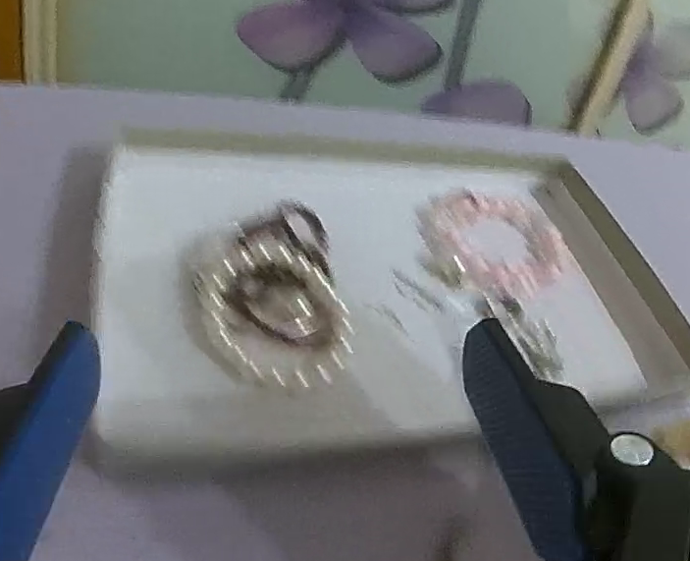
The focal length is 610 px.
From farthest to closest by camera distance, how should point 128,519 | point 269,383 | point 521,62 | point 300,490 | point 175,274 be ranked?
1. point 521,62
2. point 175,274
3. point 269,383
4. point 300,490
5. point 128,519

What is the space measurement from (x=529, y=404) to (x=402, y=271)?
0.222 metres

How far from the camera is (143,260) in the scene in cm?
27.2

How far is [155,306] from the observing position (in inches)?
10.12

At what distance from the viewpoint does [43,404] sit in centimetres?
8.7

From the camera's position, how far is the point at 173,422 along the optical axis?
0.725 feet

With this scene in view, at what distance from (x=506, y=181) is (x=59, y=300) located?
0.286 metres

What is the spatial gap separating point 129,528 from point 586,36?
34.48 inches

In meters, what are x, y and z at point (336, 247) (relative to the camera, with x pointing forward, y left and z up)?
(0.314, 0.005, 0.017)

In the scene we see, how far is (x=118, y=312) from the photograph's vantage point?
0.248m

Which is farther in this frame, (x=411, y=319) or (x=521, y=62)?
(x=521, y=62)

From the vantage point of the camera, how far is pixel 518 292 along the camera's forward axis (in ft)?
1.061

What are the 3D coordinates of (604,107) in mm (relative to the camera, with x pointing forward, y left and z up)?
(895, -431, 265)

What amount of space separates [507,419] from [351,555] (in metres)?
0.129

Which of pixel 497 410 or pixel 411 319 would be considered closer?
pixel 497 410

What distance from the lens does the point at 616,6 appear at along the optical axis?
2.534 feet

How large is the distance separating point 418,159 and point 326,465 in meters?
0.209

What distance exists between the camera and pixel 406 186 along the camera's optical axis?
14.42 inches

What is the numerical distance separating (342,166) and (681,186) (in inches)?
13.25

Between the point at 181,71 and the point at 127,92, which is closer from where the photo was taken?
the point at 127,92

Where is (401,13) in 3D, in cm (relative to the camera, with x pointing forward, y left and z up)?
(71.9, -7.9, 33.9)

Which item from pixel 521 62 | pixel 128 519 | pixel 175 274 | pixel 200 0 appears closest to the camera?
pixel 128 519

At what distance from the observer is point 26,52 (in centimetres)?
61.7
